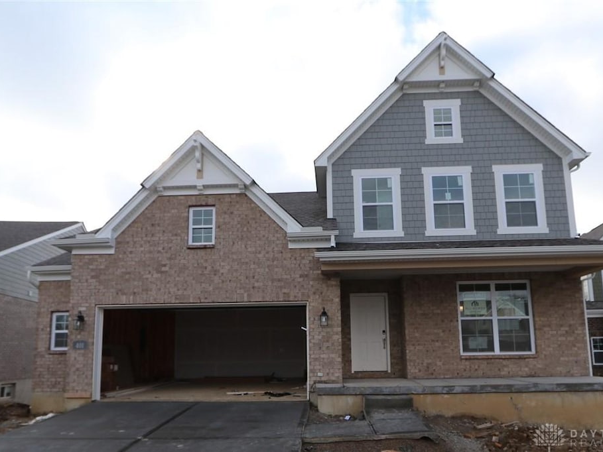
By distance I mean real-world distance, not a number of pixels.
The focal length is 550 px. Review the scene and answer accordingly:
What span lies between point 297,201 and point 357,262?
508cm

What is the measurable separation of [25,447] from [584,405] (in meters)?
10.8

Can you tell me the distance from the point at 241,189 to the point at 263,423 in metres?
5.44

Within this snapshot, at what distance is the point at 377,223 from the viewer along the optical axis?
13.8 meters

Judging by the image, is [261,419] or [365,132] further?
[365,132]

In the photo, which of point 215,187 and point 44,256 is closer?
point 215,187

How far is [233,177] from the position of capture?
13158 mm

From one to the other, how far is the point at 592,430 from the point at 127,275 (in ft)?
35.4

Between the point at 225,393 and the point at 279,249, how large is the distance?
14.4ft

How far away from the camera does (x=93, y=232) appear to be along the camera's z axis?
1356cm

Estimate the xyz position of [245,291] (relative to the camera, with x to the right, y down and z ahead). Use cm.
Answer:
(-129, 153, 1275)

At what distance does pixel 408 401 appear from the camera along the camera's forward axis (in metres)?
11.3

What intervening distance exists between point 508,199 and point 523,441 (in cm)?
604

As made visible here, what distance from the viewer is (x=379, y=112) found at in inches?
562

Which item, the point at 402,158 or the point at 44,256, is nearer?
the point at 402,158

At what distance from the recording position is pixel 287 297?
41.4 feet

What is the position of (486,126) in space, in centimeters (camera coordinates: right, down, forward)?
(481, -258, 1412)

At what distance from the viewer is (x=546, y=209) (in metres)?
13.6

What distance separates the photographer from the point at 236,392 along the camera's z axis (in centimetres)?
1458

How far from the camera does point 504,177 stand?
45.5 ft

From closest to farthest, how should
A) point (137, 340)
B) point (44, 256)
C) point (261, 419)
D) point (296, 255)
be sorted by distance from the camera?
1. point (261, 419)
2. point (296, 255)
3. point (137, 340)
4. point (44, 256)

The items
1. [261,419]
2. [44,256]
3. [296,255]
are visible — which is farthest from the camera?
[44,256]

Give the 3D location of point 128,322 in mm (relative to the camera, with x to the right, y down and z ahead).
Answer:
(-5130, 2861, 16318)
